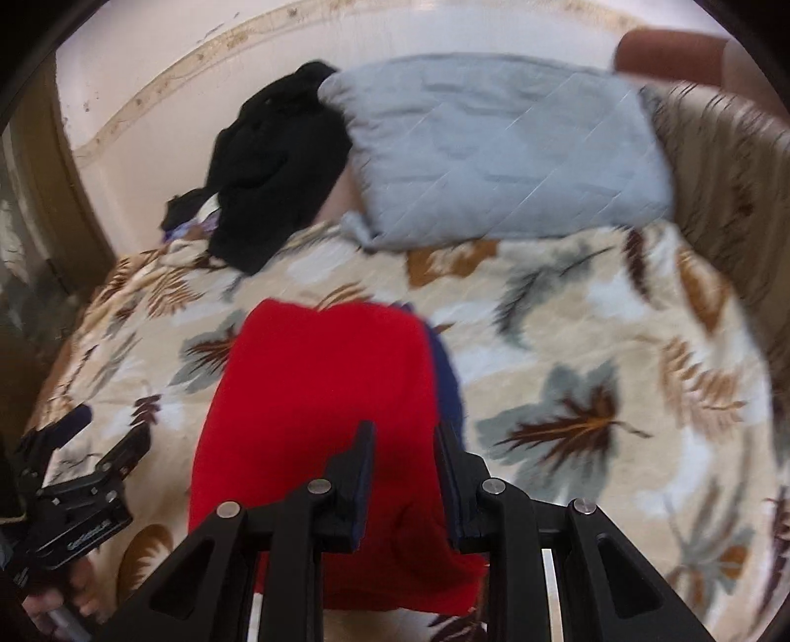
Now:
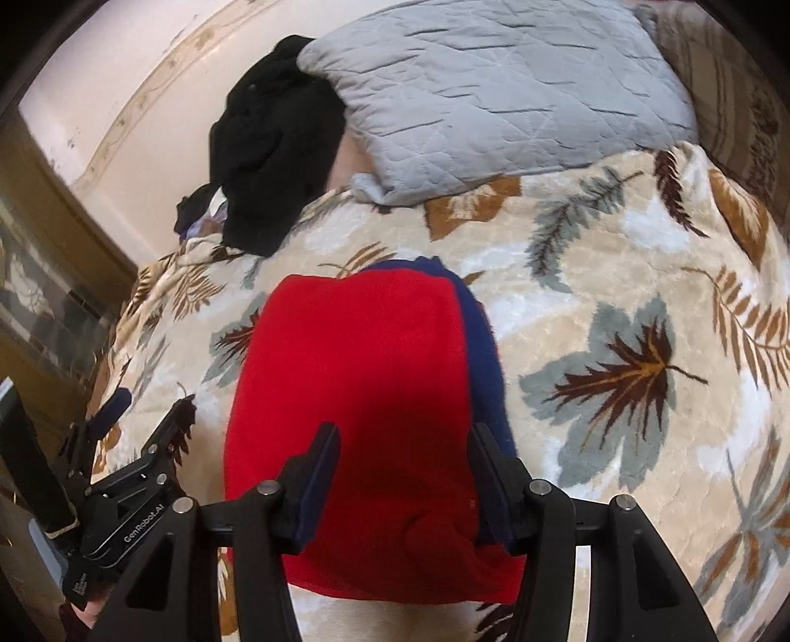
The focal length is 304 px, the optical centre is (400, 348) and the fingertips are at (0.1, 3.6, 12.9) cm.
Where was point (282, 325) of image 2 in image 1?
[261, 343]
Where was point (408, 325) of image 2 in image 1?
[383, 362]
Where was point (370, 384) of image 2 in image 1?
[346, 410]
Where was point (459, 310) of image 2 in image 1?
[431, 357]
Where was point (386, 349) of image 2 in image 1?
[363, 382]
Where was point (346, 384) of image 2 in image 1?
[323, 409]
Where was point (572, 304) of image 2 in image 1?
[530, 362]
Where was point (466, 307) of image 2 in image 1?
[437, 354]
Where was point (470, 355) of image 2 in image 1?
[438, 394]
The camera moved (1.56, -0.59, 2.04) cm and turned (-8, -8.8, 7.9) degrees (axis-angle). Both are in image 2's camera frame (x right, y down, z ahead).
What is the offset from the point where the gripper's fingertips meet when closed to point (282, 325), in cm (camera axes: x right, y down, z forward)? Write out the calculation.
In image 1: (261, 343)
Lens distortion: too large to triangulate
Estimated depth: about 22.2 cm
Right of the camera: about -9.2 cm
Down from the camera: about -1.8 cm
From the fingertips = (right, down, depth) - fingertips = (-9.2, -1.8, 22.2) - (0.1, 3.6, 12.9) = (-9.3, -5.4, 9.3) cm
Between the fingers? no
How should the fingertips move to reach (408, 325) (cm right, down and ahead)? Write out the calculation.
In image 1: (383, 362)
Lens distortion: small
With the camera's turn undone = (383, 362) rotated by (8, 8.8, -7.9) degrees = (429, 318)
Parallax in x = 429 - 408 = 21 px
Pixels from centre = 429 - 400 = 29 px
Depth = (focal length * move right - pixels from centre * move ahead) / parallax = (304 * 1.56 - 29 * 2.04) / 21 = (474.24 - 59.16) / 21 = 415.08 / 21 = 19.8 cm
Right of the camera = (x - centre x) * depth / focal length = (408 - 400) * 19.8 / 304 = 0.5 cm
Down from the camera = (y - centre y) * depth / focal length = (325 - 348) * 19.8 / 304 = -1.5 cm
From the fingertips = (right, down, depth) - fingertips = (0.5, -1.5, 19.8) - (0.1, 3.6, 12.9) = (0.4, -5.1, 6.9) cm
Between the fingers? no
